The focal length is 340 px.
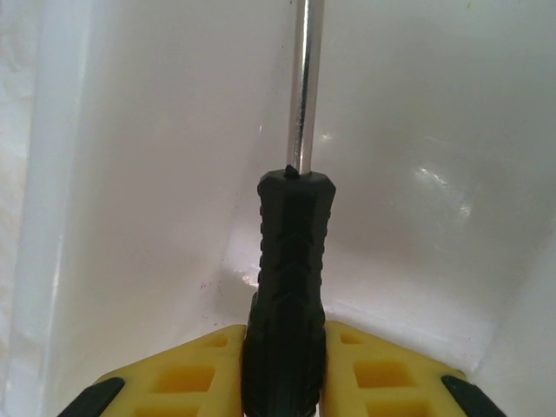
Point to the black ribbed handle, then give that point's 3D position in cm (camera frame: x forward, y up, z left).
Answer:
(290, 287), at (7.0, -1.5, -0.3)

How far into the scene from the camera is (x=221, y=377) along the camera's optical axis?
6.4 cm

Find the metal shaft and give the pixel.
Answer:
[301,87]

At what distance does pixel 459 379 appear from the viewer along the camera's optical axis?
63 millimetres

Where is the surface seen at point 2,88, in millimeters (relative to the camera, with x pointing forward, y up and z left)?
(146, 53, 119)

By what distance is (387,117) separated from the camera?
0.365 feet

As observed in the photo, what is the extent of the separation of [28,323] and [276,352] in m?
0.163

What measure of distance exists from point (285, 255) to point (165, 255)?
90 mm

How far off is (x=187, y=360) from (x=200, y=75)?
9.7cm

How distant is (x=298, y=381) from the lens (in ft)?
0.241

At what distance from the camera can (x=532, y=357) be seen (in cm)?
11.5

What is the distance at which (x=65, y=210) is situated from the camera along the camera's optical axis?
0.151 m

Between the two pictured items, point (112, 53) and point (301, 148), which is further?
point (112, 53)

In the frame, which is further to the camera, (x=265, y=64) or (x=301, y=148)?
(x=265, y=64)

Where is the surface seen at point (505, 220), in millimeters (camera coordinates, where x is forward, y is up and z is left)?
(109, -3, -73)

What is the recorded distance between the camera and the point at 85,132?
0.460ft

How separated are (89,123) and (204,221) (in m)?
0.063

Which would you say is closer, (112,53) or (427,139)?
(427,139)

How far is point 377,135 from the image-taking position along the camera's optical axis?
0.371 feet
